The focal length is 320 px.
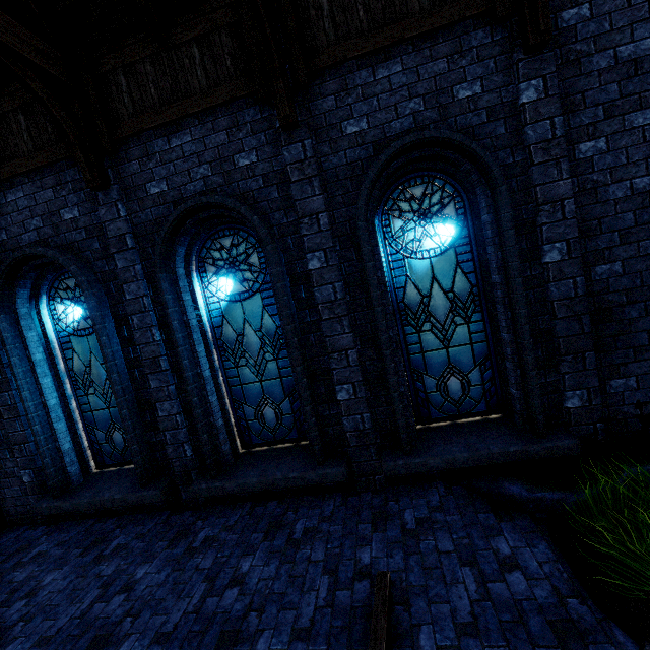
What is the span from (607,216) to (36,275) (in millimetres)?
8526

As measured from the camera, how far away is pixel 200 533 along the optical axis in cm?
480

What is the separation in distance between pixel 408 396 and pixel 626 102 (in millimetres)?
4407

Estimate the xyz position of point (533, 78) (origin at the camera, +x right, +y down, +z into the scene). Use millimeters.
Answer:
(2486, -2934, 3871)

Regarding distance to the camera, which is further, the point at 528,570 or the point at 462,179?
the point at 462,179

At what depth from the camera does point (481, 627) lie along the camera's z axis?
2.79 metres

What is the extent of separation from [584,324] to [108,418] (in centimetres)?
773

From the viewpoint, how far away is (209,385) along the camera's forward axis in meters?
5.15

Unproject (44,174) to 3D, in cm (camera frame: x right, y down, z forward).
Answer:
(-439, -236, 509)

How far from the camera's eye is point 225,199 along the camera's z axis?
4.42 m

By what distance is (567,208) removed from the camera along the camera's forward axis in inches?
157

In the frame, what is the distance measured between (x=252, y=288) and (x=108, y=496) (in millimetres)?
4114

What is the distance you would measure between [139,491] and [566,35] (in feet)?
28.0

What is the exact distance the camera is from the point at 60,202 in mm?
5113

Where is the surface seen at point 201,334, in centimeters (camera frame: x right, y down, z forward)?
(-204, 16, 536)

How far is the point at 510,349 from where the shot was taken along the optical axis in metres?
4.33

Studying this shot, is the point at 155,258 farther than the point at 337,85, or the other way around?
the point at 155,258

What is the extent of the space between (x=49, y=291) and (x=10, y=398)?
77.6 inches

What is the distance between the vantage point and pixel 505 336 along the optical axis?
171 inches

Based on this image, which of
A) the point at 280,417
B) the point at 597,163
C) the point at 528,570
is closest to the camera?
the point at 528,570

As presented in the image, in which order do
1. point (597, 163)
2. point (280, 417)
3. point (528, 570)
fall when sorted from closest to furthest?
point (528, 570)
point (597, 163)
point (280, 417)

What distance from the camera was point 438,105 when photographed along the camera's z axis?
4.12 m

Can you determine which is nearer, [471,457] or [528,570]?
[528,570]
